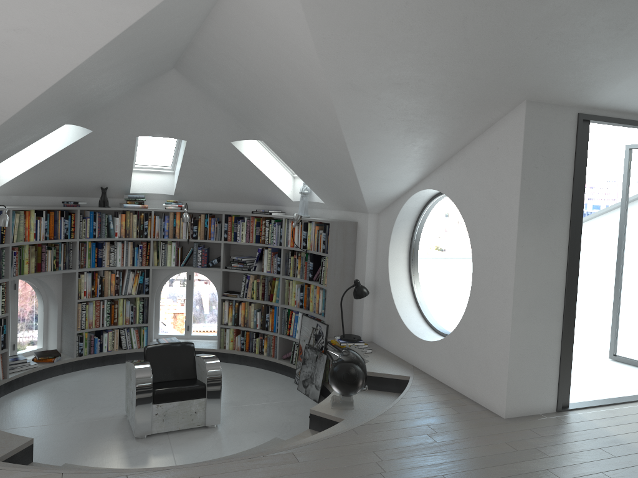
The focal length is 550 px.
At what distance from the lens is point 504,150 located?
4.36m

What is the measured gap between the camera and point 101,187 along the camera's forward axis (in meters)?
7.05

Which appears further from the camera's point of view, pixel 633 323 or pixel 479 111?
pixel 633 323

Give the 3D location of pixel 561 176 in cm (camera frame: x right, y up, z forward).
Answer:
(190, 36, 433)

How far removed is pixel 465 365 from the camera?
4755mm

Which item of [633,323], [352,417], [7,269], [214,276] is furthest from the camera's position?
[633,323]

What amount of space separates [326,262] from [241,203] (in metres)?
1.86

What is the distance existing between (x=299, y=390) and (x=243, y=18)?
14.8 feet

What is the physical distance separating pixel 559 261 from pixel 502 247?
0.48 metres

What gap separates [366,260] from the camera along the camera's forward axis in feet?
20.6

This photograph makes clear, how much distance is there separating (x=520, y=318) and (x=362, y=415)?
5.02 feet

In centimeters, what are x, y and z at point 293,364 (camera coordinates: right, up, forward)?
(-32, -181, 703)

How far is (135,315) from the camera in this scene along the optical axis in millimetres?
7358

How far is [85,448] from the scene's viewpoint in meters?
4.92

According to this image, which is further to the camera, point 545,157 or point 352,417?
point 352,417

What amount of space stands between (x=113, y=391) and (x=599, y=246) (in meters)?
6.32

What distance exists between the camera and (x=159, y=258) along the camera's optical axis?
24.5 ft

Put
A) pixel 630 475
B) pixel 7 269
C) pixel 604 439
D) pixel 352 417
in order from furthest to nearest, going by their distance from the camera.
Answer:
pixel 7 269, pixel 352 417, pixel 604 439, pixel 630 475

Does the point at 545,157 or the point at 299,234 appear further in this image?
the point at 299,234

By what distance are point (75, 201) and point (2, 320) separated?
161 cm

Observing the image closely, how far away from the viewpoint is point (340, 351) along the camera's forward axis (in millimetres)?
4807

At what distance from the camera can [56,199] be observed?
6896mm

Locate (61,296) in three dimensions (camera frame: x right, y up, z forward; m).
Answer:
(-3.28, -0.95, 7.04)
